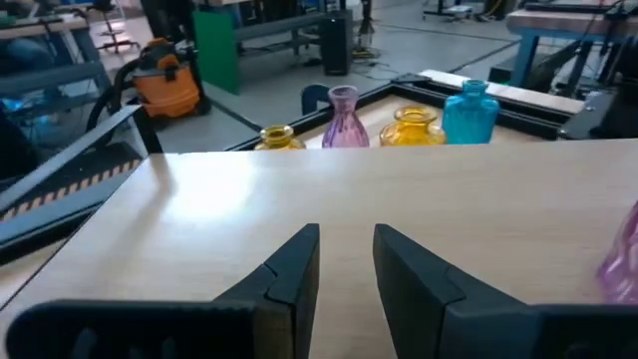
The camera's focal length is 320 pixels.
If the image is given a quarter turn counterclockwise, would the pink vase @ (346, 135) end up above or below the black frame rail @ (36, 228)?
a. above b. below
a.
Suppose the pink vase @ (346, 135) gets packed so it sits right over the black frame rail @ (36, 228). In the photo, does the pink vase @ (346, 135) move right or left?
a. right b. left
b.
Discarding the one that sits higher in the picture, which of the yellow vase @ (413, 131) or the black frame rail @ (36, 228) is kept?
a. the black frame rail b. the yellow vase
a.
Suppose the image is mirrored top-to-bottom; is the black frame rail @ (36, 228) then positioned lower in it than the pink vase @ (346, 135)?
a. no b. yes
a.
